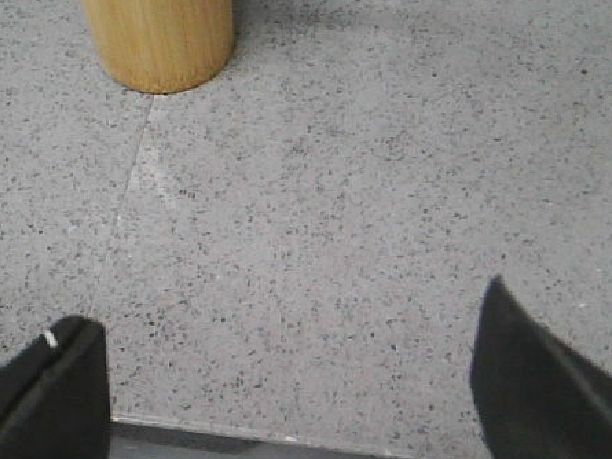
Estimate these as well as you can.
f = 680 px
nearest to cam (the spot at (x=512, y=33)|the spot at (x=65, y=406)):
The spot at (x=65, y=406)
viewer distance to the spot at (x=275, y=364):
29.8 cm
the spot at (x=300, y=272) camera range:
31.9 cm
camera-to-spot at (x=392, y=287) distance:
31.7 cm
the spot at (x=176, y=219) camera range:
33.1 cm
